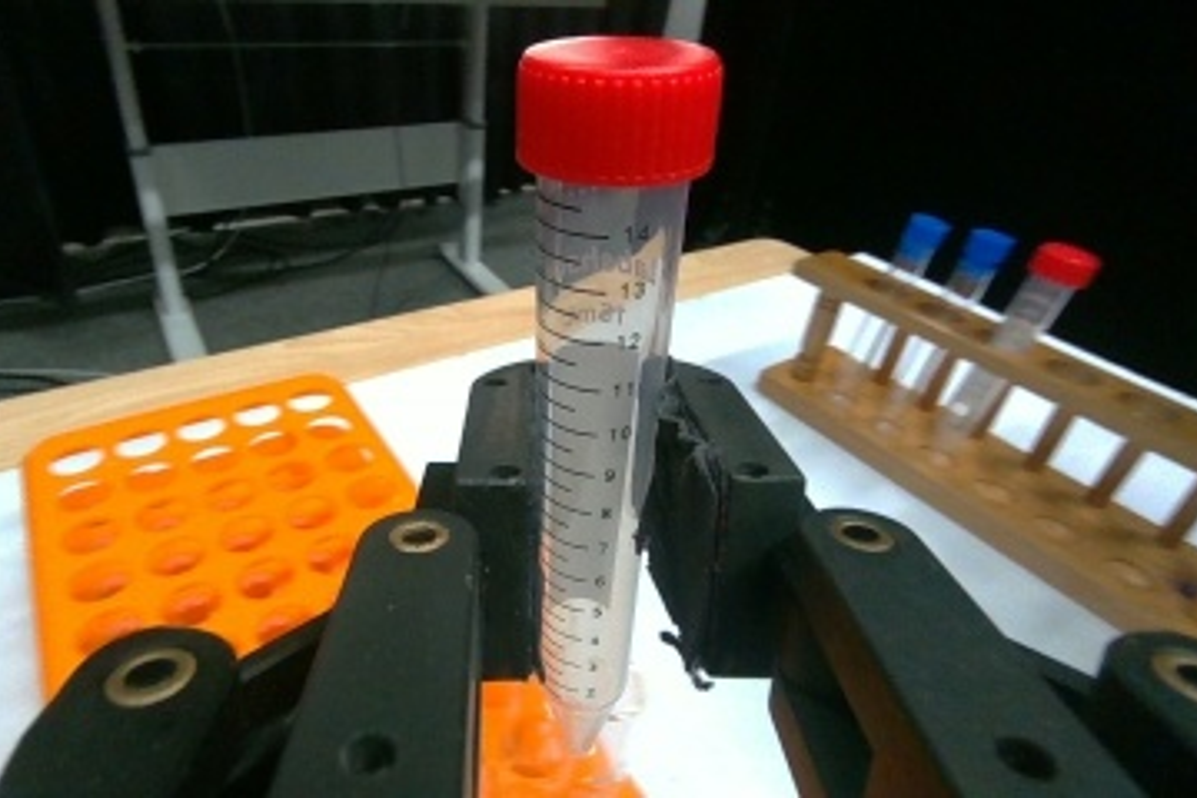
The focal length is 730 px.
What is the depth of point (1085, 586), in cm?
30.9
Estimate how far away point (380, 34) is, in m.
1.876
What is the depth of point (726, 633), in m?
0.082
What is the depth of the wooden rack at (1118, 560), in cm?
33.1
